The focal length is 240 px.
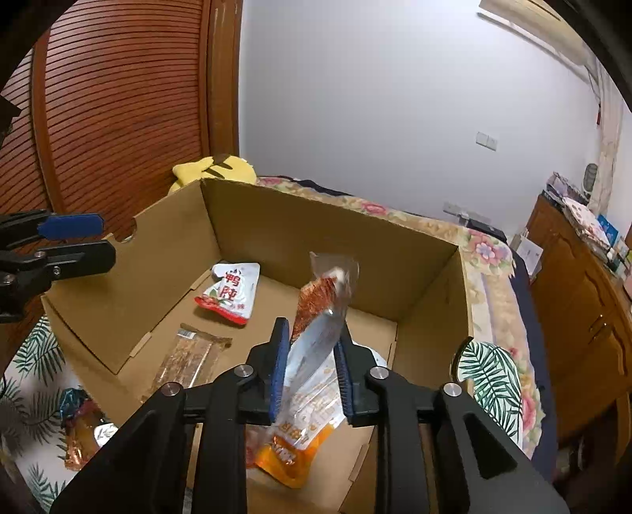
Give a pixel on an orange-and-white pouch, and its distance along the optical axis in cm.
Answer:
(304, 427), 16.8 cm

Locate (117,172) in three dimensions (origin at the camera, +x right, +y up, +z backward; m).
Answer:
(-0.637, 0.295, -0.575)

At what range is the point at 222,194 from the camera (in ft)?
0.904

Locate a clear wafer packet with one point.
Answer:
(190, 360)

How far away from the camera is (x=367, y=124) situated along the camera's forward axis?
1.522 meters

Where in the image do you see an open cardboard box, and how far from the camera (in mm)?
(316, 222), 246 mm

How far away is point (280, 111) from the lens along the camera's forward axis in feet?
5.478

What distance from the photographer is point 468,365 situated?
0.757 ft

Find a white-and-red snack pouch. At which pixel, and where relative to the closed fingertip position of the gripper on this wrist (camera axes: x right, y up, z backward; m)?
(231, 293), offset (-0.096, -0.001, -0.155)

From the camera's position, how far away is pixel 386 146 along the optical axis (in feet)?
5.180

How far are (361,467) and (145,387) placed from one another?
0.731ft

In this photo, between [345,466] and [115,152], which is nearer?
[345,466]

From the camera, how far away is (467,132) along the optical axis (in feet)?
4.124

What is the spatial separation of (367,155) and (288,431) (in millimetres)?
1839

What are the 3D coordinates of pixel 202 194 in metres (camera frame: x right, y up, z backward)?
(-0.137, 0.086, -0.282)

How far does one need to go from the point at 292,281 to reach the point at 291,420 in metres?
0.174

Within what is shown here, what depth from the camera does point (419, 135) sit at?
142.7cm

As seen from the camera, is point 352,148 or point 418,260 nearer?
point 418,260

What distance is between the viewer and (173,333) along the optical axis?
24.2cm

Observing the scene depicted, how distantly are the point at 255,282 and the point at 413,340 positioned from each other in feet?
0.651

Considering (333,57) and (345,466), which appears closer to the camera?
(345,466)
